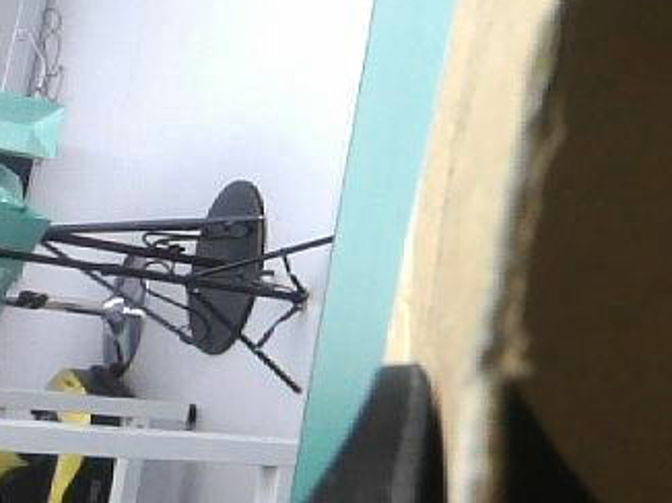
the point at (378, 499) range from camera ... 0.09 m
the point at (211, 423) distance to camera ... 3.68 m
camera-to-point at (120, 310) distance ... 4.51 m
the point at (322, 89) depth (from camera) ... 3.22 m
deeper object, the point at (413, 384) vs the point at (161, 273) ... the point at (161, 273)
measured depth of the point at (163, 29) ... 4.65 m
